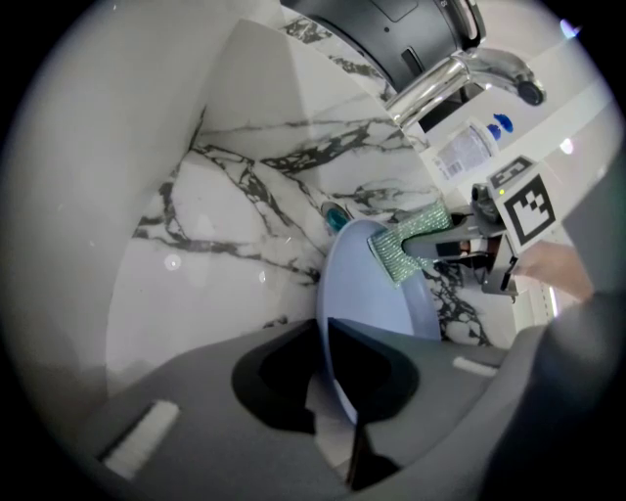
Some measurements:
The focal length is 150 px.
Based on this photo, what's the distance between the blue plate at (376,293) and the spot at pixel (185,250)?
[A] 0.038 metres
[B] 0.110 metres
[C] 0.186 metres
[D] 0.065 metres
[C] 0.186 metres
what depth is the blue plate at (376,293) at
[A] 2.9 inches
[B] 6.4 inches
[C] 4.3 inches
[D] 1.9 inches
[B] 6.4 inches
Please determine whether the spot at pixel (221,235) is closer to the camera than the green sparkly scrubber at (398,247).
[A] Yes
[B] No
[A] Yes
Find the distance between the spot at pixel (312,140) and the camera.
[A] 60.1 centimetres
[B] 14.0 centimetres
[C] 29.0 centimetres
[B] 14.0 centimetres
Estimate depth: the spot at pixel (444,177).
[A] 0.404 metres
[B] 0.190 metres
[B] 0.190 metres
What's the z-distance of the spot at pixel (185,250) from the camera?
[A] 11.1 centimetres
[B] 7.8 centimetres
[B] 7.8 centimetres
